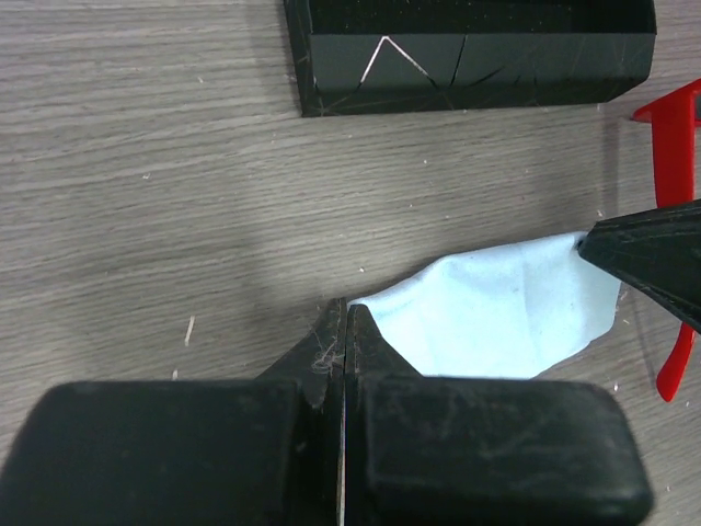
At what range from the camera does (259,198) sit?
0.540 ft

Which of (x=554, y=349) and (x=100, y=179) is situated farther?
(x=554, y=349)

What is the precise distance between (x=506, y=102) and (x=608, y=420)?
18.8cm

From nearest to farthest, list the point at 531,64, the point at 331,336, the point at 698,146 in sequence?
the point at 331,336, the point at 531,64, the point at 698,146

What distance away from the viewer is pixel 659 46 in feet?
0.767

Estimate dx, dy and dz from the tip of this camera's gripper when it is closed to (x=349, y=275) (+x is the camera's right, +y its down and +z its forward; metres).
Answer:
(0.002, -0.013, 0.024)

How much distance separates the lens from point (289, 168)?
0.555 ft

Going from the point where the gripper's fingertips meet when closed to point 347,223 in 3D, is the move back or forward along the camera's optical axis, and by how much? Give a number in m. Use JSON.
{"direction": "forward", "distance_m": 0.025}

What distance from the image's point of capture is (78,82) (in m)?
0.149

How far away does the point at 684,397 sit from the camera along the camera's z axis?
0.222 m

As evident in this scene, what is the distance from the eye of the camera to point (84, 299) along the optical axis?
145 mm

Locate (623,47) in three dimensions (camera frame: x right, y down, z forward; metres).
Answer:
(0.118, -0.094, 0.183)

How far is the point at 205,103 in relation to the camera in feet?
0.529

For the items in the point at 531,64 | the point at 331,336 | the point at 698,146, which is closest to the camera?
the point at 331,336

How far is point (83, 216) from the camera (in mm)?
147

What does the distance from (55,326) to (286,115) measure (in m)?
0.112

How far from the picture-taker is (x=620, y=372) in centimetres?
21.1

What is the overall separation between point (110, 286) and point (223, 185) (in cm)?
5.4

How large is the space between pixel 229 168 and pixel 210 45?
4.8 centimetres

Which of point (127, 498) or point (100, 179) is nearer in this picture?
point (127, 498)

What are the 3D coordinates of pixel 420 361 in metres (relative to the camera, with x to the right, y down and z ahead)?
(0.028, 0.038, 0.170)

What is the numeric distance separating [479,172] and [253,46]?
0.110 meters

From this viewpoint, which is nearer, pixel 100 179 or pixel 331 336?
pixel 331 336

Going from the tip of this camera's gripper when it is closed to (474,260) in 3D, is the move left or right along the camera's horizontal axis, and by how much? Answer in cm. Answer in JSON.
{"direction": "right", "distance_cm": 5.4}

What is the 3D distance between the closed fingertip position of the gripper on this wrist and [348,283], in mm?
25

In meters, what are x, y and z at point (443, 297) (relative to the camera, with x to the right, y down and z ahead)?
(0.038, 0.013, 0.174)

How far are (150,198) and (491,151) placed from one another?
147 millimetres
